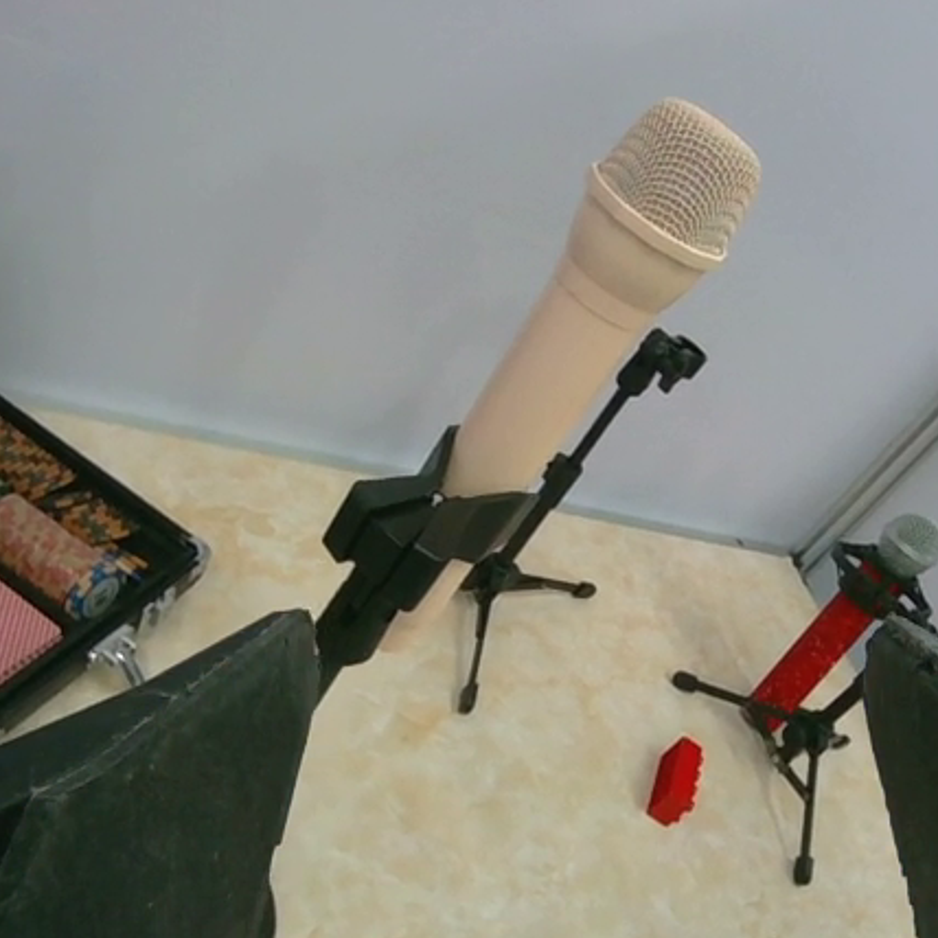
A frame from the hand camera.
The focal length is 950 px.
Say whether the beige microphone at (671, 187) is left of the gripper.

no

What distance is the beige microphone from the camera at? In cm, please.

27.2 centimeters

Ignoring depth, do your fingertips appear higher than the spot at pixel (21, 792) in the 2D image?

yes

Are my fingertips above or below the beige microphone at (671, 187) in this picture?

below

